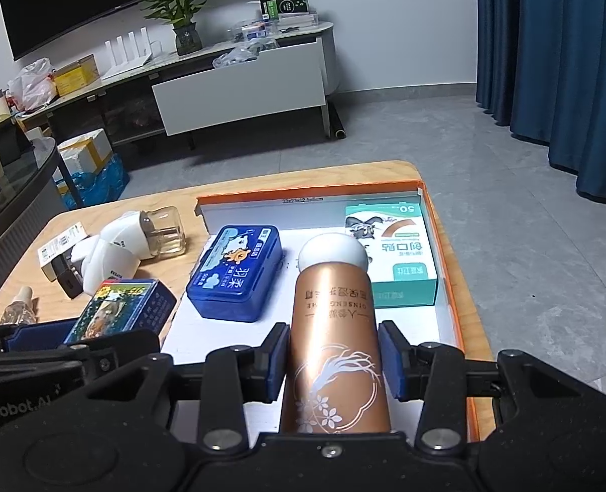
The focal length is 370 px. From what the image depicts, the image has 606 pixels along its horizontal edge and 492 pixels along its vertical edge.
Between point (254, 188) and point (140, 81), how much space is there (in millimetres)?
1170

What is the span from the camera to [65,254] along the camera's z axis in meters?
0.395

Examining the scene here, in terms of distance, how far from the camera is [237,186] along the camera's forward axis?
0.487 metres

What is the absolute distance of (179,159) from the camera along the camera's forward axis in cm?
154.4

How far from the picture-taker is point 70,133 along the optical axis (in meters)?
1.367

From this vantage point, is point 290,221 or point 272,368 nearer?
point 272,368

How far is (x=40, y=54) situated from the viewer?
140.7 cm

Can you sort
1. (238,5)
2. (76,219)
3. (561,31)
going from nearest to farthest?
(76,219) < (561,31) < (238,5)

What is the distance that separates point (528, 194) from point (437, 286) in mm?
959

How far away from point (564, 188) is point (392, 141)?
26.32 inches

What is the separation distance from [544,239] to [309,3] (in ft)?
4.402

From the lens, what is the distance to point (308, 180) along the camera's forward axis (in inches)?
18.31

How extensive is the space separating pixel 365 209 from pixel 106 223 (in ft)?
1.204

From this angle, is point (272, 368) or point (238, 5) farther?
point (238, 5)

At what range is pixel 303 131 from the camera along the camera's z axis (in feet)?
5.082

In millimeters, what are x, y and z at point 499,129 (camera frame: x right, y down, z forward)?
(813, -489, 1347)

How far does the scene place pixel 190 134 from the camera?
5.160 feet

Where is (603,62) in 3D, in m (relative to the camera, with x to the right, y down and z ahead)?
(0.813, -0.509, 0.682)

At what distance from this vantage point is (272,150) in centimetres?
145.0

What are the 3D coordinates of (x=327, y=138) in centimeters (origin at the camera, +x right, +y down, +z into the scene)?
(9.4, -43.4, 146.5)

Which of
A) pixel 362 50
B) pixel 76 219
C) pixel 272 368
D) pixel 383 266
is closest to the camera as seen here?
pixel 272 368

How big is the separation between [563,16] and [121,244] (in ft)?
4.322

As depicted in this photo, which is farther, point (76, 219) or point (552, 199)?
point (552, 199)
